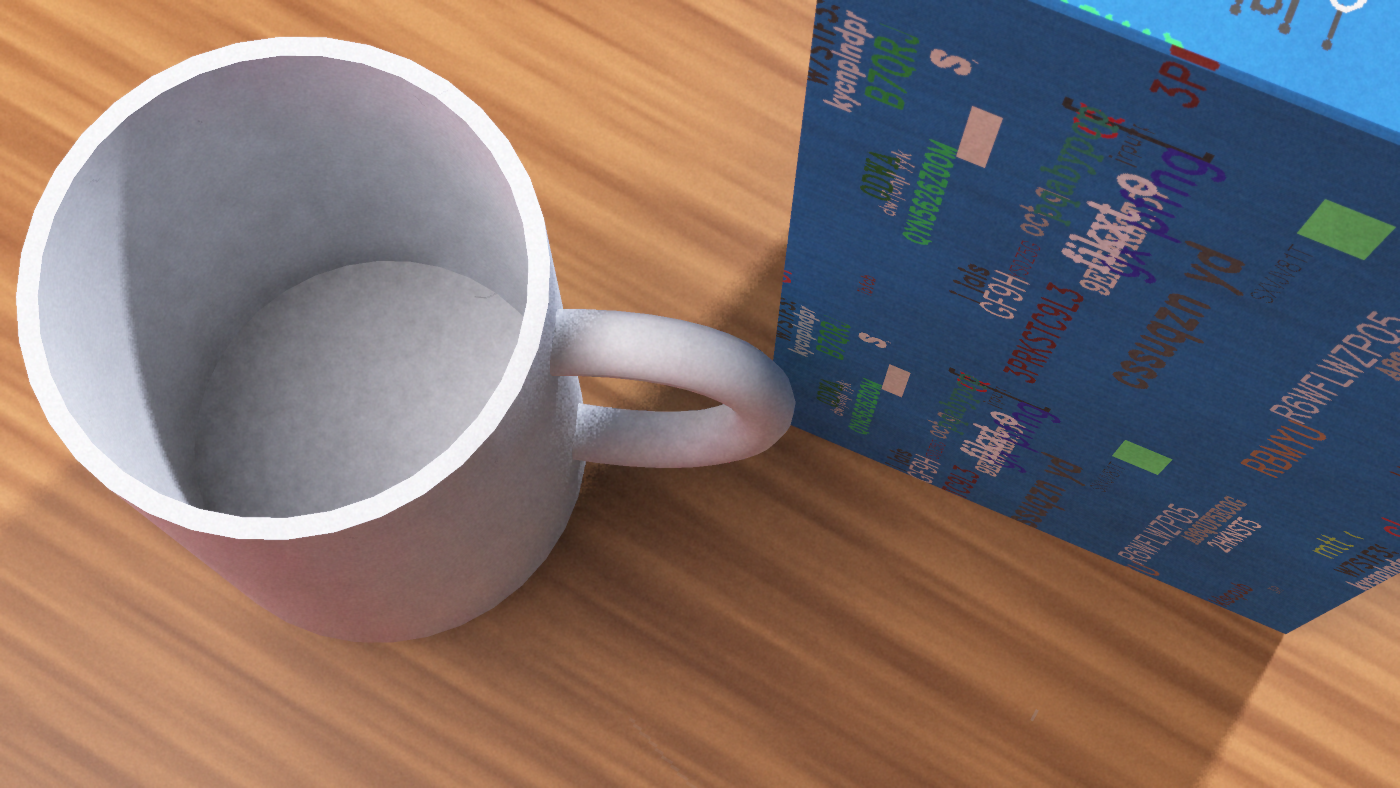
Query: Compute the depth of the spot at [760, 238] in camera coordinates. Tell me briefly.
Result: Looks like 37.1 cm.
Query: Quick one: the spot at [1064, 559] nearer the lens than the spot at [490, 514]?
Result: No.
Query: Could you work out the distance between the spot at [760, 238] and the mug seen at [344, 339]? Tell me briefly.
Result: roughly 8.1 cm
